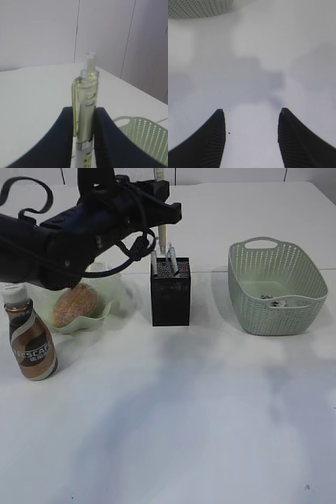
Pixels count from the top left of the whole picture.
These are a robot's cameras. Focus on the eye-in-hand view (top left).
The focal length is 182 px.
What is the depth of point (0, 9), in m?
0.76
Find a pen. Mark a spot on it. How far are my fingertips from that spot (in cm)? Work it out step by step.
Where the fingertips would meet: at (83, 120), depth ≈ 12.0 cm
Pen: at (86, 101), depth ≈ 10.6 cm
Forward = object depth - fingertip depth = 10.6 - 12.0 = -1.4 cm
Right of the fingertips ≈ 0.1 cm
Down from the fingertips ≈ -1.5 cm
Total distance = sqrt(forward^2 + right^2 + down^2) = sqrt((-1.4)^2 + 0.1^2 + (-1.5)^2) = 2.1 cm
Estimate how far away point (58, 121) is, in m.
0.10
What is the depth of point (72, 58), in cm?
102.8
